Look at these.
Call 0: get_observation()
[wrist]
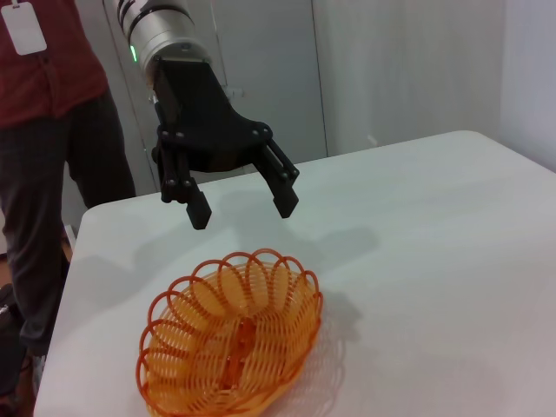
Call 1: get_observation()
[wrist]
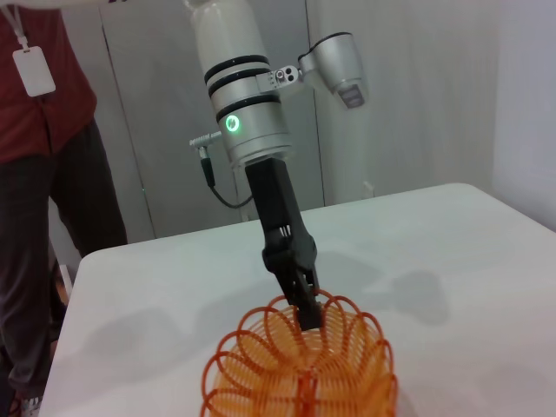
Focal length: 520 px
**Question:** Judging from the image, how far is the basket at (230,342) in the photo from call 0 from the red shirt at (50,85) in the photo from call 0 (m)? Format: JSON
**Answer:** {"answer_m": 0.861}

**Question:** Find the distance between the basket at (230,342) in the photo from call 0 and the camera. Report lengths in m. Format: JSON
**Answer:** {"answer_m": 0.457}

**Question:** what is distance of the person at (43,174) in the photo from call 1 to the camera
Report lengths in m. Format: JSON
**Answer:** {"answer_m": 1.162}

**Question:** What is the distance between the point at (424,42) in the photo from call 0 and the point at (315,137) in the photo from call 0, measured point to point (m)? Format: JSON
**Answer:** {"answer_m": 0.978}

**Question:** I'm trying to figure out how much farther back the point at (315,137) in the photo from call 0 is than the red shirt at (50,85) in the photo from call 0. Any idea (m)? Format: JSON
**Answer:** {"answer_m": 1.002}

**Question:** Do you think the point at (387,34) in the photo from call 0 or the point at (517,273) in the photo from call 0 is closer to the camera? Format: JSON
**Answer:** {"answer": "point at (517,273) in the photo from call 0"}

